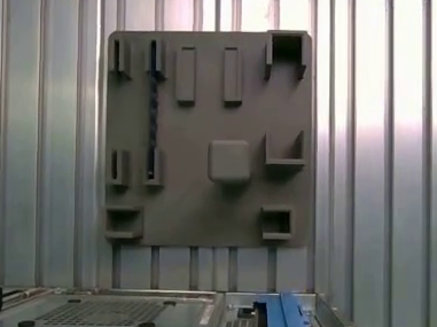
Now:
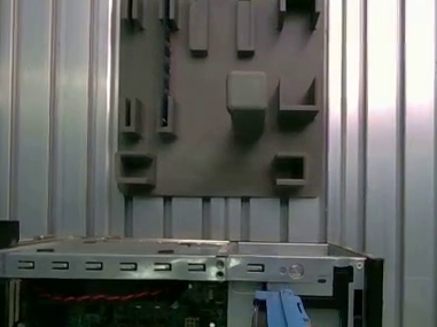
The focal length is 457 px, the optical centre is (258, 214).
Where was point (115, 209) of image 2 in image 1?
[103, 257]
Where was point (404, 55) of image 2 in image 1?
[392, 103]
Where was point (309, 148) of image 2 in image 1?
[295, 201]
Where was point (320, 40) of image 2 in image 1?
[308, 87]
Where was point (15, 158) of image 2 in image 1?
[2, 208]
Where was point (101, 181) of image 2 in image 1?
[88, 231]
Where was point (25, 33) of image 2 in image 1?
[12, 83]
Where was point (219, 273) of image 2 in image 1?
out of view
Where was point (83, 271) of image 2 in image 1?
out of view
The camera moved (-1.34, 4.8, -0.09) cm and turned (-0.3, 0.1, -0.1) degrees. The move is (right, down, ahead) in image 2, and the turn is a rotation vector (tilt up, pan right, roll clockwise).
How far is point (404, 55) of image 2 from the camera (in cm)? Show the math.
In image 1: (392, 103)
Lens distortion: small
With the camera's turn undone = (392, 103) rotated by (0.3, -0.1, 0.1) degrees = (392, 101)
Shift in y = 101 - 55 = 46 px
Pixels from centre = 101 - 214 = -113 px
Depth = (focal length * move down - pixels from centre * move ahead) / shift = (457 * 4.8 - (-113) * (-0.09)) / 46 = (2193.6 - 10.17) / 46 = 2183.43 / 46 = 47.5 cm
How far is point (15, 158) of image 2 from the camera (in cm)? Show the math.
In image 1: (2, 208)
Lens distortion: small
With the camera's turn undone = (2, 208) rotated by (0.3, -0.1, 0.1) degrees = (1, 205)
Shift in y = 205 - 158 = 47 px
Pixels from centre = 205 - 214 = -9 px
Depth = (focal length * move down - pixels from centre * move ahead) / shift = (457 * 4.8 - (-9) * (-0.09)) / 47 = (2193.6 - 0.81) / 47 = 2192.79 / 47 = 46.7 cm
